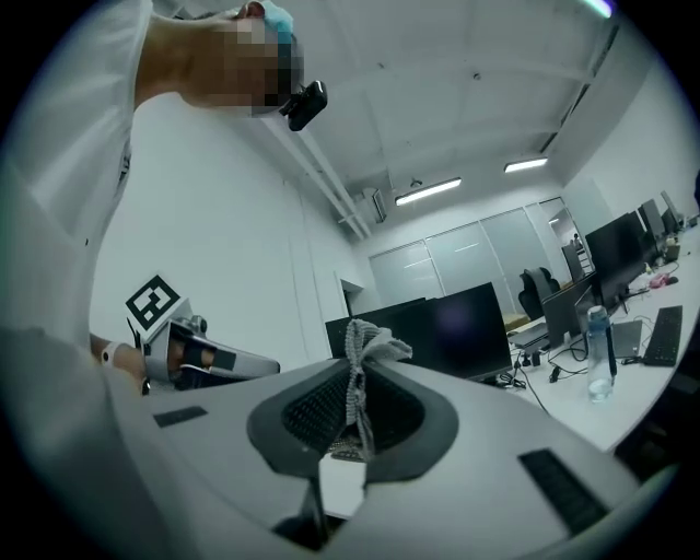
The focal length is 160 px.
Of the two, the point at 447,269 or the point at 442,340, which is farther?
the point at 447,269

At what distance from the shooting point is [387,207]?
3.467 m

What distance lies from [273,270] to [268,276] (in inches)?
3.06

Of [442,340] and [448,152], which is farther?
[448,152]

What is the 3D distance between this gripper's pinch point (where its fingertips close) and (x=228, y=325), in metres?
0.836

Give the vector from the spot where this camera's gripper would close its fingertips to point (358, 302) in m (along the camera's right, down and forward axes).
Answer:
(0.113, 0.422, 3.198)

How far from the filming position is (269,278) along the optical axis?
1.053 metres

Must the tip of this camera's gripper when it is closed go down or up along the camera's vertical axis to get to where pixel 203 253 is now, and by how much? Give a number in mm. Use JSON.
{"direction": "up", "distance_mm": 178}

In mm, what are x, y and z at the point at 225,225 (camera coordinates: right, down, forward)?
(-742, -310, 806)

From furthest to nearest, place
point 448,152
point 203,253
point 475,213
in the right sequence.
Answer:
point 475,213 → point 448,152 → point 203,253

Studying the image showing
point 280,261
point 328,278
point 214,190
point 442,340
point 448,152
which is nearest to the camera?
point 442,340

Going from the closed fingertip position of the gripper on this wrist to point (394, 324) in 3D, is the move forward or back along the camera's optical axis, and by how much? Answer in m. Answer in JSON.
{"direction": "forward", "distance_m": 0.510}

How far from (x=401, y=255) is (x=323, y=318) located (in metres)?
2.254

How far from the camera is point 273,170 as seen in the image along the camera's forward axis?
1467mm

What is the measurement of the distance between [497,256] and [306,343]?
3.489 metres

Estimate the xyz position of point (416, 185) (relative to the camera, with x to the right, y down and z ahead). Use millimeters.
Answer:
(994, -1472, 2318)

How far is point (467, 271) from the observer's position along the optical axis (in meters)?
2.711

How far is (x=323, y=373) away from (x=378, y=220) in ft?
11.849

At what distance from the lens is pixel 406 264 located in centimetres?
314.4

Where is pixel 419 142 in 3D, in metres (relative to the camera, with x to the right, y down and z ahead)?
(1.127, -2.310, 2.235)

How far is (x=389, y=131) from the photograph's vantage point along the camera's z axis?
2.008 meters

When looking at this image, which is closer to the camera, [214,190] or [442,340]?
[442,340]

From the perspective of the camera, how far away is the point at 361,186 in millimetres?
3041

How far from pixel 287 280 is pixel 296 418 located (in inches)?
49.40

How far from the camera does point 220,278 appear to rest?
2.307 ft

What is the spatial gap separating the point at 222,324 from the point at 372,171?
2971 millimetres

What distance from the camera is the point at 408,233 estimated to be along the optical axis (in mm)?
3223
